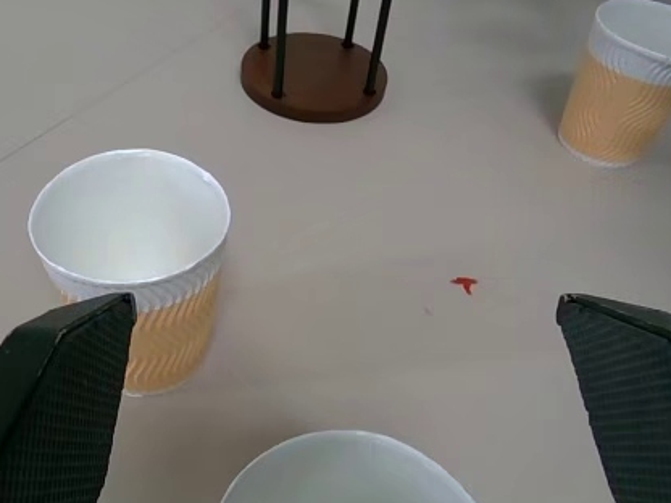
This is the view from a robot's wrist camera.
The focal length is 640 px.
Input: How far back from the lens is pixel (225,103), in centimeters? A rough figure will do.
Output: 43 centimeters
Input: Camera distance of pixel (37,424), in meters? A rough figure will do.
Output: 0.06 meters
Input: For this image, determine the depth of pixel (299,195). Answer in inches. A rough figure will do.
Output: 15 inches
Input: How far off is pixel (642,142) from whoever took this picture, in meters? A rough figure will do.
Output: 0.41 meters
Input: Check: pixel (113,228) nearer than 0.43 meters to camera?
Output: Yes
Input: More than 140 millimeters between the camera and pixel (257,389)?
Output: Yes
